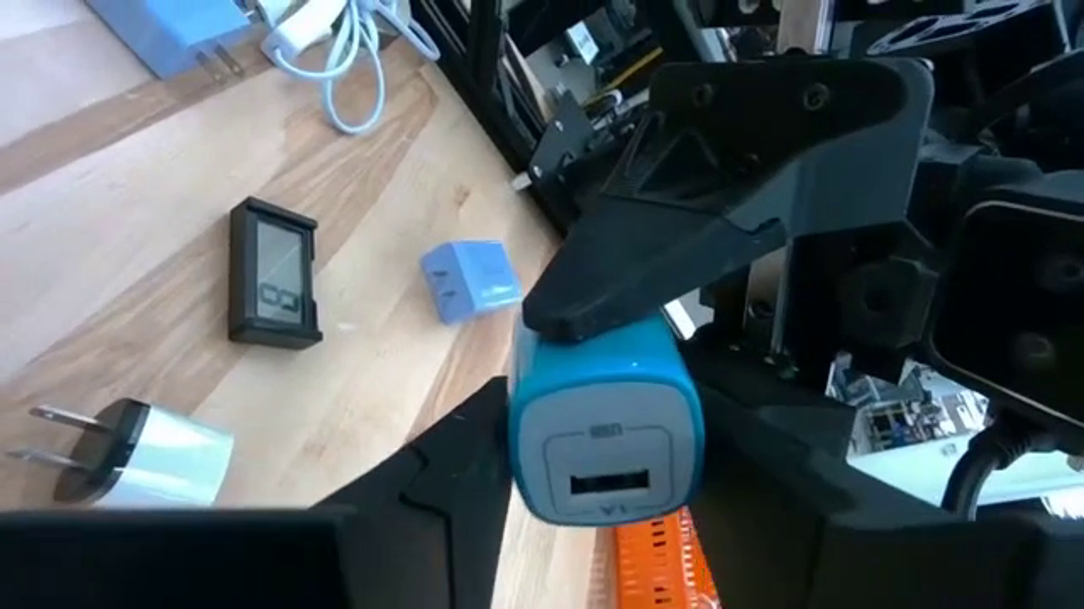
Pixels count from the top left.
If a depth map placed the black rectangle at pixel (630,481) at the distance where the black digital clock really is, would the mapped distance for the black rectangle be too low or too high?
Too high.
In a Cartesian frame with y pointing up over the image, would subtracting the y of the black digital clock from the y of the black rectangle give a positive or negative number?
Negative.
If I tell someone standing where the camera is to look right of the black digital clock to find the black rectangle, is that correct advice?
Yes.
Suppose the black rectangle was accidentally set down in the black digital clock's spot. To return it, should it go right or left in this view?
Right.
